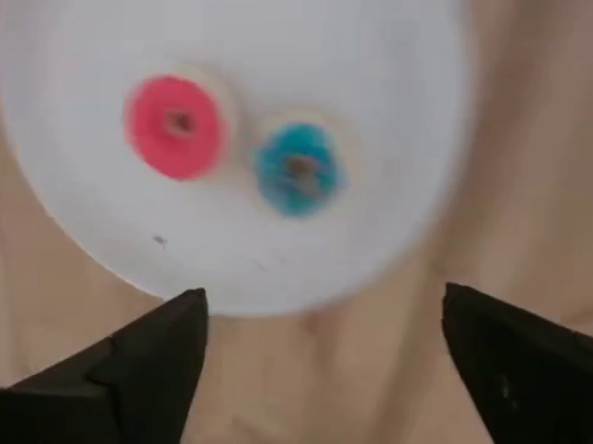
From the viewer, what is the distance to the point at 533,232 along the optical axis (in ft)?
0.69

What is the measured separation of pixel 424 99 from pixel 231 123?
0.09 metres

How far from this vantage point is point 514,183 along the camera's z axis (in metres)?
0.20

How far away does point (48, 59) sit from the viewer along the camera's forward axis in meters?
0.18

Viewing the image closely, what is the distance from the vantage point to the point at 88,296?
25.5cm

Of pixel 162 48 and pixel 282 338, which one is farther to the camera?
pixel 282 338

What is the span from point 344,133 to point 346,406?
0.19m

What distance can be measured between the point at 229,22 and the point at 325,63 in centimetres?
4.7

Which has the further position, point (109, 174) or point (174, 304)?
point (109, 174)

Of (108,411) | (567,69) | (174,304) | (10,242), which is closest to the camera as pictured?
(108,411)

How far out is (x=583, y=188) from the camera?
19.7cm

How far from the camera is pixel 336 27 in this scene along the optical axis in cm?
18.0

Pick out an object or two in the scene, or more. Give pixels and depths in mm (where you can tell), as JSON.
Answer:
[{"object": "tiny blue donut", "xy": [297, 175]}, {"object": "tiny red donut", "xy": [174, 126], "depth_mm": 200}]

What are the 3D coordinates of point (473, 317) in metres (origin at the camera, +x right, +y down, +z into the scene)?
(0.040, 0.021, 0.090)

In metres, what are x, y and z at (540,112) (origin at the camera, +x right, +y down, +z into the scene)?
(0.110, -0.049, 0.183)

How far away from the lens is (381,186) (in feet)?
0.68

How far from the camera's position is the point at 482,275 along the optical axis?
0.729 feet

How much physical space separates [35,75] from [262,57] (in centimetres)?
11.0
